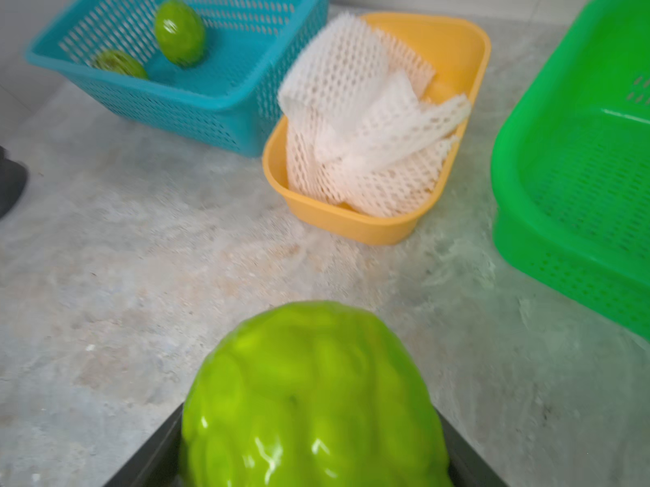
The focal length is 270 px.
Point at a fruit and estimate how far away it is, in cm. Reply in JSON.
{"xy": [282, 423], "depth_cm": 6.4}
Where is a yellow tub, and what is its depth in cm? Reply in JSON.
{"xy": [451, 43], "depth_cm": 29.9}
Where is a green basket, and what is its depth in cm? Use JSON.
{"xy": [599, 153], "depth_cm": 26.8}
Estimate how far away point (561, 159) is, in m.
0.27
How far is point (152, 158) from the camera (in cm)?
39.5
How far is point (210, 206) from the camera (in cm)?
34.3
